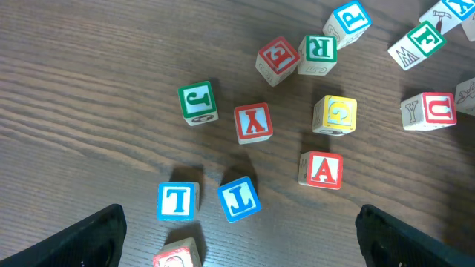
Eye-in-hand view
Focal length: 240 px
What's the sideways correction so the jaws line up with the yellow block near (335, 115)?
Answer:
I'd say 8.7 centimeters to the right.
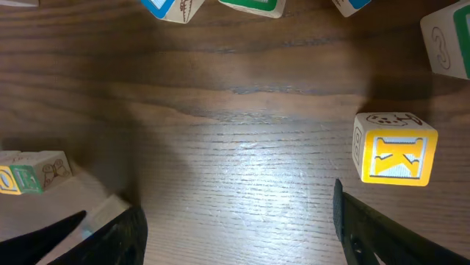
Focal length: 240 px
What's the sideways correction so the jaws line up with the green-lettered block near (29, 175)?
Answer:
I'd say 17.7 centimeters to the left.
